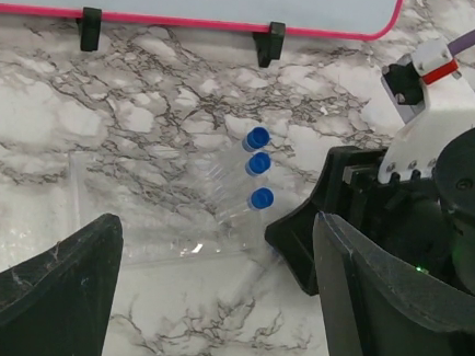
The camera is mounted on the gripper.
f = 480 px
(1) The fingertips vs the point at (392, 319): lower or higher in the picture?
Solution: Higher.
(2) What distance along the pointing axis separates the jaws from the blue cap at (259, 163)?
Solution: Around 11.4cm.
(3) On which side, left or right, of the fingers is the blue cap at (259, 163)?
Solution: Right.
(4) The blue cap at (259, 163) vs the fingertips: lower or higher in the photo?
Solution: Higher.
